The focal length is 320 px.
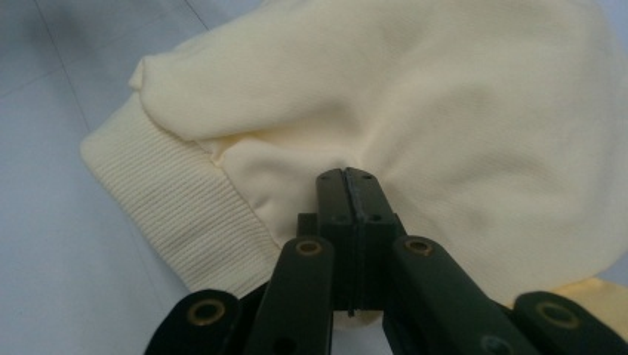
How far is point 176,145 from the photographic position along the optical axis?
0.127 meters

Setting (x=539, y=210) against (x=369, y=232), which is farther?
(x=539, y=210)

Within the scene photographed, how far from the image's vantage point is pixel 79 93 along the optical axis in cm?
19.9

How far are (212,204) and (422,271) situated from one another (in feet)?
0.254

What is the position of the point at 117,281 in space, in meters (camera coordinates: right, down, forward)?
(-0.090, 0.048, 0.147)

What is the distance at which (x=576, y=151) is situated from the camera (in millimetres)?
139

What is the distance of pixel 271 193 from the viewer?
124 millimetres

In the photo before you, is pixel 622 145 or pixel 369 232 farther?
pixel 622 145

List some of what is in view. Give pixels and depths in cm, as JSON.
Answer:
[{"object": "ribbed hem", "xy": [171, 215], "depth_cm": 11.2}, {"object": "cloth", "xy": [445, 111], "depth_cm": 14.3}]

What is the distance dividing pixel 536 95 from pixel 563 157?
3.1cm

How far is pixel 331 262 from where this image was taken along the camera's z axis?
6.9cm

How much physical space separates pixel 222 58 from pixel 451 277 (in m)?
0.121

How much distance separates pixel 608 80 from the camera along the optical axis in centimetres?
16.1

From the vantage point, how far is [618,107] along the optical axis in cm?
16.0

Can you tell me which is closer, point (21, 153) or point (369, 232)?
point (369, 232)

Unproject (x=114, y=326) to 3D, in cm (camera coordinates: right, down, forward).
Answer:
(-8.6, 6.5, 13.9)

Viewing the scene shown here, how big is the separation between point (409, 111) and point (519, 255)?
7.3 centimetres

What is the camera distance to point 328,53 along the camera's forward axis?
14.1 cm
